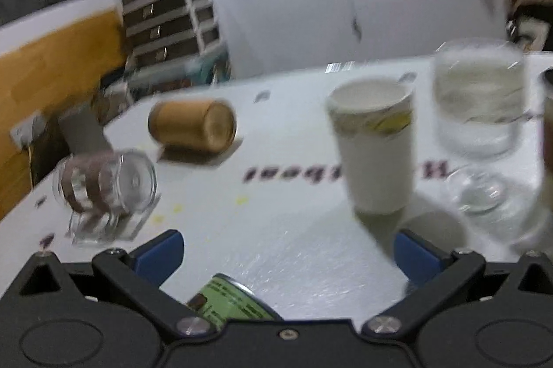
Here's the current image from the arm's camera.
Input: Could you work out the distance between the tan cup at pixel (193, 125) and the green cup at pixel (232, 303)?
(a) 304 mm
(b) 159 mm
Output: (a) 304 mm
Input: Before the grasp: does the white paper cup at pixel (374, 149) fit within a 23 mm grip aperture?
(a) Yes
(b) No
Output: (b) No
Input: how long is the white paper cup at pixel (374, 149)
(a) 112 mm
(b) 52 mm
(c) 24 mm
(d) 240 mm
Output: (a) 112 mm
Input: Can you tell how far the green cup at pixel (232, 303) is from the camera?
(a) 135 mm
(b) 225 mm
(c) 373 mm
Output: (a) 135 mm
